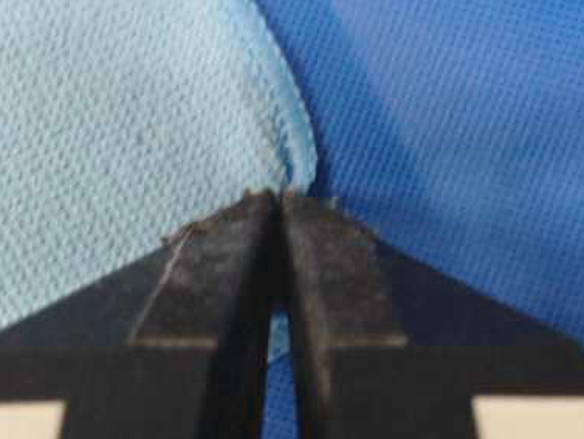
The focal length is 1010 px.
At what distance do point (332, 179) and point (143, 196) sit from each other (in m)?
0.03

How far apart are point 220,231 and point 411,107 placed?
0.04 metres

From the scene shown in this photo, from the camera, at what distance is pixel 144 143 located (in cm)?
15.6

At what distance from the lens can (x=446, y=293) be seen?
0.315 feet

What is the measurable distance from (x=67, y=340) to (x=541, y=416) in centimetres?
3.8

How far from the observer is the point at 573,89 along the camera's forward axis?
153 mm

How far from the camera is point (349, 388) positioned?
0.08m

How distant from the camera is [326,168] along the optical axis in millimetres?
156

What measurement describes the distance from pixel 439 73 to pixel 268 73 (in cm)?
2.7

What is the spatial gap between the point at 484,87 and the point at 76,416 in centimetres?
9.8

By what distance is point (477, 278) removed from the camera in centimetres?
15.6

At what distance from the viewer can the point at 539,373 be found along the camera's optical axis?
0.08 m

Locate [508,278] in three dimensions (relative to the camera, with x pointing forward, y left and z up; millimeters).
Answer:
(152, -33, -9)

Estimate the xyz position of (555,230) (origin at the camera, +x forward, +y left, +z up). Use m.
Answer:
(0.153, -0.040, -0.002)

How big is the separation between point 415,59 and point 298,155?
0.079 feet

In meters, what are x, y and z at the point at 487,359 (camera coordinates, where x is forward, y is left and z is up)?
(0.079, -0.015, -0.011)

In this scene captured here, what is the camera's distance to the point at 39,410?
2.83 inches

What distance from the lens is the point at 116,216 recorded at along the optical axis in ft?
0.53
